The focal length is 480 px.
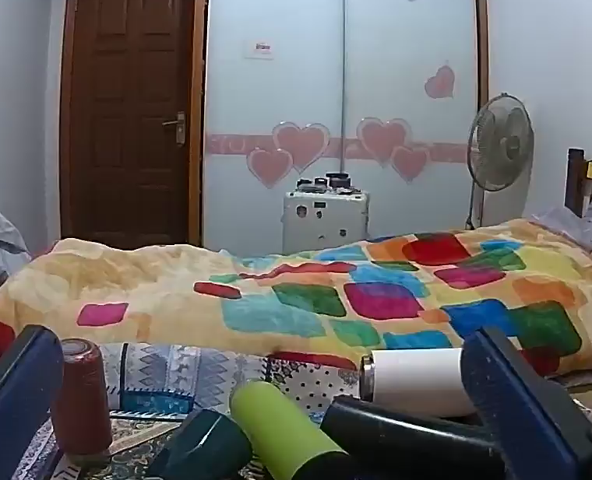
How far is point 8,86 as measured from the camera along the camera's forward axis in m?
2.083

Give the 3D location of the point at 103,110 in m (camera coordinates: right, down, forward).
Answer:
(-1.196, -0.796, 2.728)

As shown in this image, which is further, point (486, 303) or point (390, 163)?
point (390, 163)

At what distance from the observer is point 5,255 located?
5.590 ft

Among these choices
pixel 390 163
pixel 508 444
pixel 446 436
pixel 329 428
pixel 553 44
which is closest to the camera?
pixel 508 444

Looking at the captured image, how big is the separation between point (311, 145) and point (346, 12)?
2.342 feet

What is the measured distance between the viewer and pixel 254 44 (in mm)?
2229

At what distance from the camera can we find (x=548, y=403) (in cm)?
8.4

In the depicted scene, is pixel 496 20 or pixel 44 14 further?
pixel 44 14

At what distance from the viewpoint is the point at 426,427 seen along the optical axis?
1.358 ft

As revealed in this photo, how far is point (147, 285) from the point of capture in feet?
3.151

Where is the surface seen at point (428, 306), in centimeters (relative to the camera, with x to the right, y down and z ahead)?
(29.1, 14.9, 101.8)

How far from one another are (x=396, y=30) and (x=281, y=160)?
918 mm

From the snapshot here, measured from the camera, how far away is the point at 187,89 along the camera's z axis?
9.059 ft

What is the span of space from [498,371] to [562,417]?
23mm

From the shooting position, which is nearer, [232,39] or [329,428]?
[329,428]

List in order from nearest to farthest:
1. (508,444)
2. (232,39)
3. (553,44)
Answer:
(508,444)
(553,44)
(232,39)

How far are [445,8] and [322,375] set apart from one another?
2.253 metres

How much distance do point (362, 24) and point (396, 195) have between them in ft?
2.970

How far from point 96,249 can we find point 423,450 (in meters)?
0.867

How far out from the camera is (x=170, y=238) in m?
2.933

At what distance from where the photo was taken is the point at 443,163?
2.455 m

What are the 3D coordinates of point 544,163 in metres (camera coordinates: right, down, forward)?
(1.138, -0.321, 1.954)
